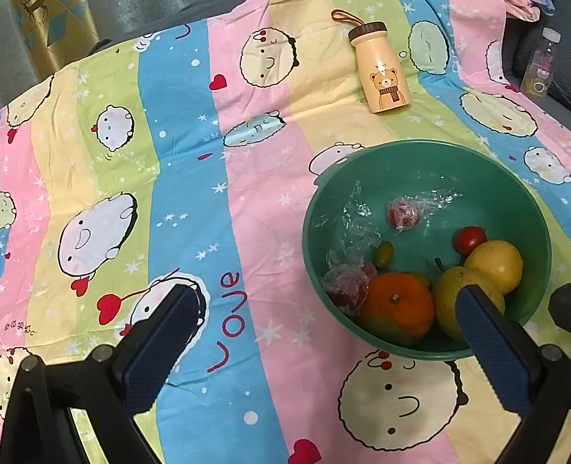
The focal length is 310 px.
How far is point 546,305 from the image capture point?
0.702ft

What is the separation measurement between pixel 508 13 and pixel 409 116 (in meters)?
0.333

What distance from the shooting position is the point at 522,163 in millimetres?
330

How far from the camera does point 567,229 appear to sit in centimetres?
25.4

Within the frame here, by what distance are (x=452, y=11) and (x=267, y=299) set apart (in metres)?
0.579

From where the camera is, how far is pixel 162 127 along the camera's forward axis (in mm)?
454

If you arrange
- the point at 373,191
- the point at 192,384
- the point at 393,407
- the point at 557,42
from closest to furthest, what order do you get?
1. the point at 393,407
2. the point at 192,384
3. the point at 373,191
4. the point at 557,42

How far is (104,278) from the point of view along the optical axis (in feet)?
1.157

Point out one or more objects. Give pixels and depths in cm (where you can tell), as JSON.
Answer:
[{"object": "yellow bear-print bottle", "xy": [380, 71], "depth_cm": 39.1}, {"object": "small red tomato", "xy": [469, 239], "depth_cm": 25.6}, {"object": "yellow-green pear", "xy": [450, 296]}, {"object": "small clear bottle", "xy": [541, 64]}, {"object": "green bowl", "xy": [525, 192], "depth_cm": 20.9}, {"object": "lemon", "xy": [495, 263], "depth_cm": 20.8}]

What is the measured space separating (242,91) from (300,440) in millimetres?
449

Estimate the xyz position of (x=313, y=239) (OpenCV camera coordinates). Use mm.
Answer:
(22, 6, 245)

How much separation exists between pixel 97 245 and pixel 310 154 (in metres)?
0.336

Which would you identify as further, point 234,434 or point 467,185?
point 467,185

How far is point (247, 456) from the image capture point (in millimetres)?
209

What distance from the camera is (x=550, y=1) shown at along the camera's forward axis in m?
0.319

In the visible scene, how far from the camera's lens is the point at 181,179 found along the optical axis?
44.0cm

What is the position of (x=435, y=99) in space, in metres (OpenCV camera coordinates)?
(0.255, -0.227, 0.447)

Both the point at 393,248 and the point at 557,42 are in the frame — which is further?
the point at 557,42
